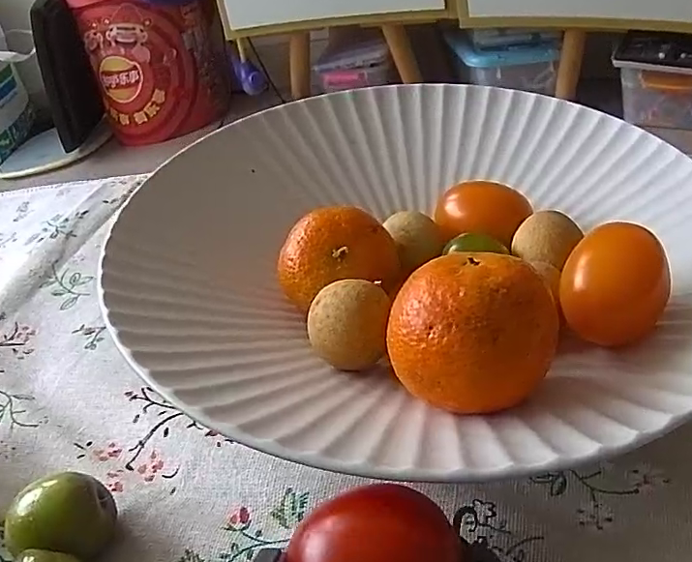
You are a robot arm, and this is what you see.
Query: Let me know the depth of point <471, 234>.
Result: 23.0 cm
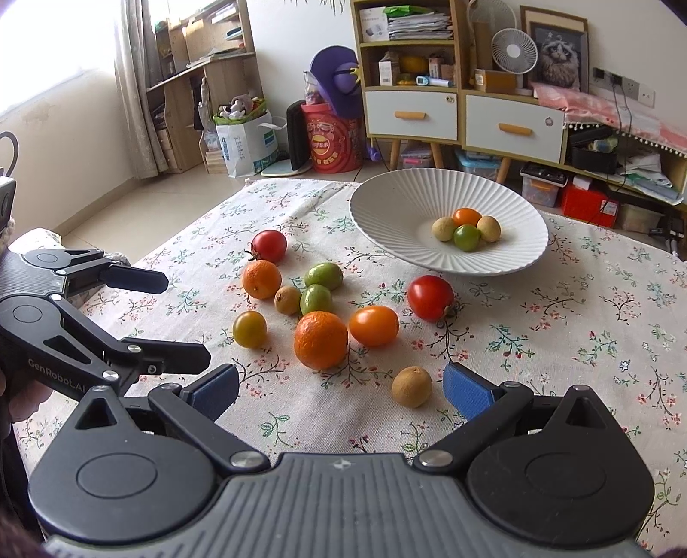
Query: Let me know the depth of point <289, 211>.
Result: 42.9 cm
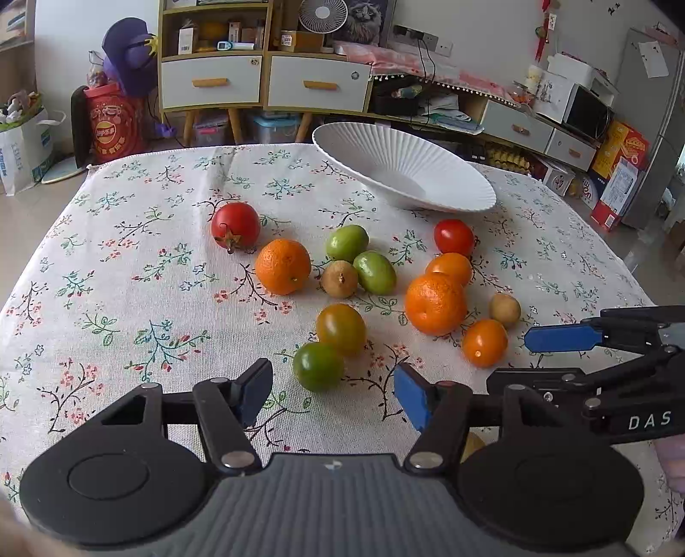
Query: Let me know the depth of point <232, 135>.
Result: 109.2 cm
